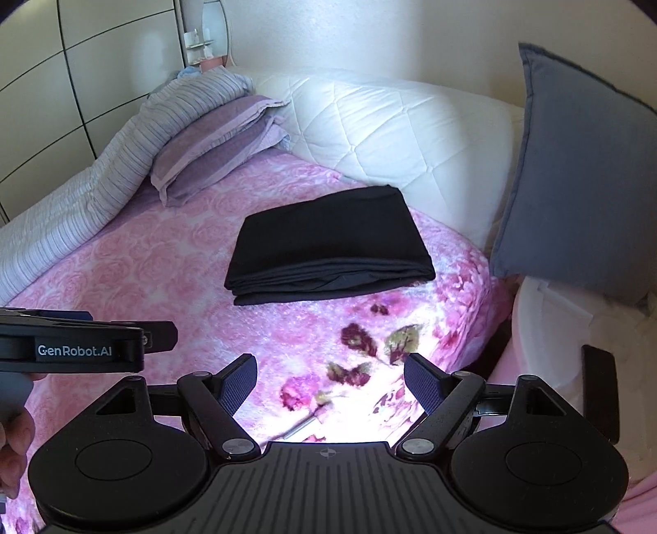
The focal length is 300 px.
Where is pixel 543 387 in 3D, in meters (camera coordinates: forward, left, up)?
(0.074, -0.068, -0.030)

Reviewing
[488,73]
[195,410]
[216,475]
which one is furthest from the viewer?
[488,73]

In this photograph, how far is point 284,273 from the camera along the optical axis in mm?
513

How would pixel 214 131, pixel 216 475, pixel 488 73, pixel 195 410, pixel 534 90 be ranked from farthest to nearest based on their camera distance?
pixel 214 131 → pixel 488 73 → pixel 534 90 → pixel 195 410 → pixel 216 475

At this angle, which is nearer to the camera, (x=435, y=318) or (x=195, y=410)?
(x=195, y=410)

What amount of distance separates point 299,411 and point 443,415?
0.349m

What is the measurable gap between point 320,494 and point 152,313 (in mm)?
571

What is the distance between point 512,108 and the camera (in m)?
0.472

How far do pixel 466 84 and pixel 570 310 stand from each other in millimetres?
608

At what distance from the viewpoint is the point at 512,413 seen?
64 millimetres

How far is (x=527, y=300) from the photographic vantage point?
1.544ft

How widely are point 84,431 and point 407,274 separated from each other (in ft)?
1.616

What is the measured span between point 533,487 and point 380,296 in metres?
0.459

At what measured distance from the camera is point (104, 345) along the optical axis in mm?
126

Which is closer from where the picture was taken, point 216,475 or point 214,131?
point 216,475

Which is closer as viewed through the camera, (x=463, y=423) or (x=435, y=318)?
(x=463, y=423)

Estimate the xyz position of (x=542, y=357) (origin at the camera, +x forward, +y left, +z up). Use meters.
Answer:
(0.388, -0.349, -0.109)

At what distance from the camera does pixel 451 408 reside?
7.2 cm

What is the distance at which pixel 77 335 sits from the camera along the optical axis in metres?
0.113

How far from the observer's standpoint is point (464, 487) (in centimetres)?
4.5

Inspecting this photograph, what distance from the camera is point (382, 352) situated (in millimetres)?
433

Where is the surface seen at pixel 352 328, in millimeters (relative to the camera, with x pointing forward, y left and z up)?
(459, -46, -59)

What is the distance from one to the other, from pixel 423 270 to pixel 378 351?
0.538 feet
